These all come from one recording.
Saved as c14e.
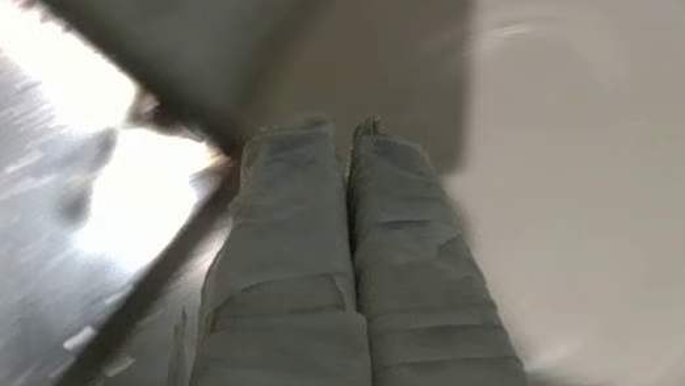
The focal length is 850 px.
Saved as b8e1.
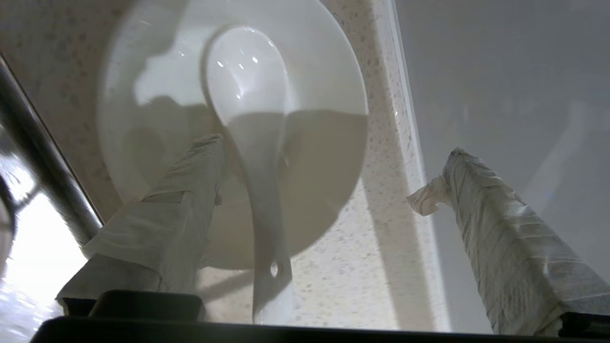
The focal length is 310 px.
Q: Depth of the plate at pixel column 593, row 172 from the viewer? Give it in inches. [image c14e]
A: 11.9 inches
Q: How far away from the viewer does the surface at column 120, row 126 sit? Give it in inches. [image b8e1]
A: 5.2 inches
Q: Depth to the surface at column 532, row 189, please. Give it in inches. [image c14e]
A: 11.8 inches
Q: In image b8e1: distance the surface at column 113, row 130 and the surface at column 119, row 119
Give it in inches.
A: 0.2 inches
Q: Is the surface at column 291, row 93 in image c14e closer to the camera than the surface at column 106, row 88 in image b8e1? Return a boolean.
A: false
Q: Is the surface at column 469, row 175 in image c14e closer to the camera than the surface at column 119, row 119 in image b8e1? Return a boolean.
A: false
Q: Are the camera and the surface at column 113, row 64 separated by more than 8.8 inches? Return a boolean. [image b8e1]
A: false
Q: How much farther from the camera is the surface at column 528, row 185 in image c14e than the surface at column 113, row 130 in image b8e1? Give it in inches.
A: 6.7 inches
